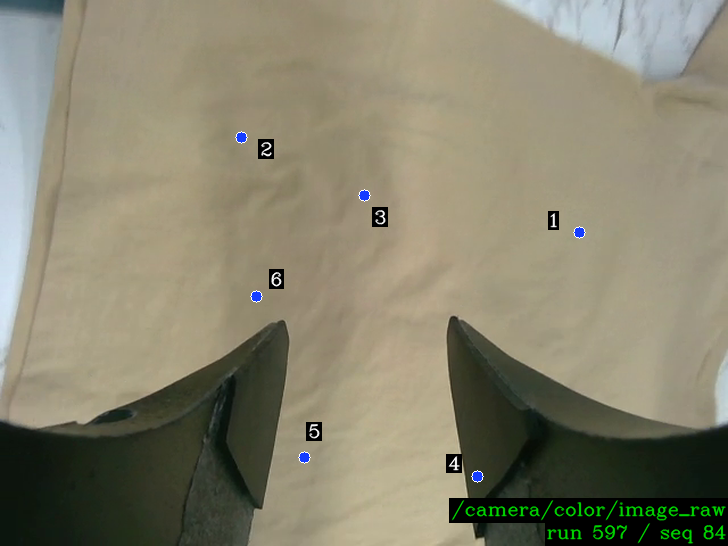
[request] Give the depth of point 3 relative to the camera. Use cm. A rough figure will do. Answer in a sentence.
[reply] The depth is 32 centimetres.
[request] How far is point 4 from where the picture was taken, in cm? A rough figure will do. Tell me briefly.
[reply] About 11 centimetres from the camera.
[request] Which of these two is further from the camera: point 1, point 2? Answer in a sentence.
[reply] The farther one is point 1.
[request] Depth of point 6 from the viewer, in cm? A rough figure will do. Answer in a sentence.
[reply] The depth is 30 centimetres.
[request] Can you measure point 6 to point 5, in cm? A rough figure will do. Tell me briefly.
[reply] ~14 centimetres
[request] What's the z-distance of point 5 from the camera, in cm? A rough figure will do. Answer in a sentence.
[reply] It's 34 centimetres away.
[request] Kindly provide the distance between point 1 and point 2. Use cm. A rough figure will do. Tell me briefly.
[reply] Approximately 29 centimetres.
